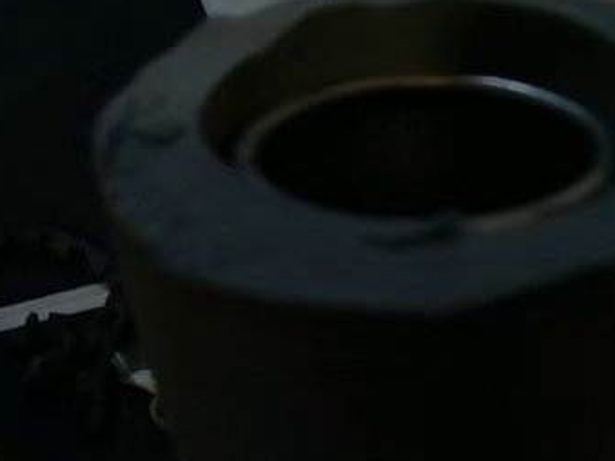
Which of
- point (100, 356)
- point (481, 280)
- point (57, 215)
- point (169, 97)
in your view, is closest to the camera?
point (481, 280)

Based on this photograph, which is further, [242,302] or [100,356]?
[100,356]

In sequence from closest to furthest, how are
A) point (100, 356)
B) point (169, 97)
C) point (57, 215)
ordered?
1. point (169, 97)
2. point (100, 356)
3. point (57, 215)

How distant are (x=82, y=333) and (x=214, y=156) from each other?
0.809m

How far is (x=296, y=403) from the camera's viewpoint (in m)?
0.062

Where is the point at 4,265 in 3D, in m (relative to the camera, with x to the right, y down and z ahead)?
(-0.378, 0.045, 0.923)

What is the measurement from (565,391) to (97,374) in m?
0.801

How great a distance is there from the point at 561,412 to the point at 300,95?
5.1cm

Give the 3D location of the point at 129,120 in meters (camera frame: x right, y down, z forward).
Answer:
(-0.019, -0.011, 0.078)

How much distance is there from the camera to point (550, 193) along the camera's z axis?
89 mm

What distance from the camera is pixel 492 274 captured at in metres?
0.056

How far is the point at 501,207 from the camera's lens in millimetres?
96

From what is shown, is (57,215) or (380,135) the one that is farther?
(57,215)

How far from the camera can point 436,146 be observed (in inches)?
3.80

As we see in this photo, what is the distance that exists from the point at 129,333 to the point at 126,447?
129mm

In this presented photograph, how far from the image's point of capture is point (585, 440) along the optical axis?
0.064m

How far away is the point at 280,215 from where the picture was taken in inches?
2.50

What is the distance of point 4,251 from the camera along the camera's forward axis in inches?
36.50

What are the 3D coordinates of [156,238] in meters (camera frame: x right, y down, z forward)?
(-0.013, 0.001, 0.064)

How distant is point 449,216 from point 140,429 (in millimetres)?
792

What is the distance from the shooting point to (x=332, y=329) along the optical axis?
5.7 centimetres

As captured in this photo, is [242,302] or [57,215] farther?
[57,215]

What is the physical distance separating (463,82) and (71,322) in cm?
81.6
